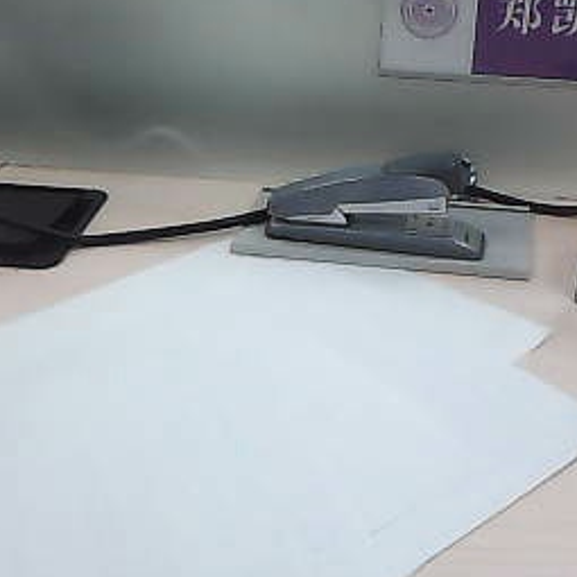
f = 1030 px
Q: If you walked around to the far side and faced the camera, would the grey stapler located at (390, 207) be on your left or right relative to the frosted divider located at (154, 55)?
A: left
Q: Would nudging the camera rightward bring the grey stapler located at (390, 207) closer to the middle of the view?
A: yes
